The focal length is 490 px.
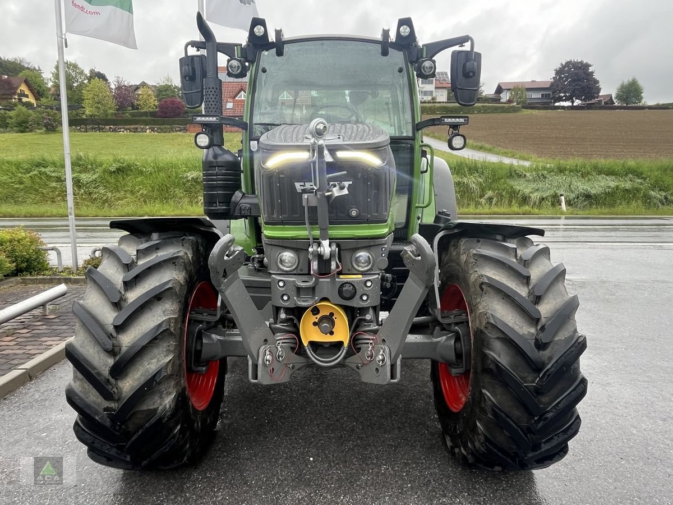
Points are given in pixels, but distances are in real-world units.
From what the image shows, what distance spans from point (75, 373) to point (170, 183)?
1955cm

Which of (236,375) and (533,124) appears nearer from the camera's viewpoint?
(236,375)

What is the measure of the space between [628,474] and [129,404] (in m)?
2.63

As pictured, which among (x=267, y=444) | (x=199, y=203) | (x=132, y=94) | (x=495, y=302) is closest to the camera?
(x=495, y=302)

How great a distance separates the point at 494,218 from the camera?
16.2 metres

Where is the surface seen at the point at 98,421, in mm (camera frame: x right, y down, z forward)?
(-1080, 767, 2240)

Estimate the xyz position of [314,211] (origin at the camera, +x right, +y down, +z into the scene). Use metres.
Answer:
(-0.11, -0.21, 2.49)

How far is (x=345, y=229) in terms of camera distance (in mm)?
2527

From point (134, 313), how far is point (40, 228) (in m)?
13.9

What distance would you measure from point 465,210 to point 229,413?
15.9 meters

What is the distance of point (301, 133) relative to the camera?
2684 millimetres

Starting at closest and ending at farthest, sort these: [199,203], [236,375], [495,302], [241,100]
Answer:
[495,302]
[236,375]
[241,100]
[199,203]

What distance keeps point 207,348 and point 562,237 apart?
10.9 meters

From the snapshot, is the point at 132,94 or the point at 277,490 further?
the point at 132,94

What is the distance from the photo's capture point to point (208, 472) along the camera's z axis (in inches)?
105

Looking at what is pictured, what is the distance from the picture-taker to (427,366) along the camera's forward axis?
163 inches

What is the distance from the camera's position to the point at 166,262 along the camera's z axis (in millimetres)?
2594

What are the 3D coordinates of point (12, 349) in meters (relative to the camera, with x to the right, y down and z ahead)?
(-2.90, 0.86, 4.41)

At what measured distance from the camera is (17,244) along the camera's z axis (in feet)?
23.3

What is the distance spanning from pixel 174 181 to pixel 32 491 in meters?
19.4

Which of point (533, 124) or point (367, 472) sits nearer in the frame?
point (367, 472)

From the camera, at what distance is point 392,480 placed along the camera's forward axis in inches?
103

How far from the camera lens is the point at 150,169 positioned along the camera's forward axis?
847 inches
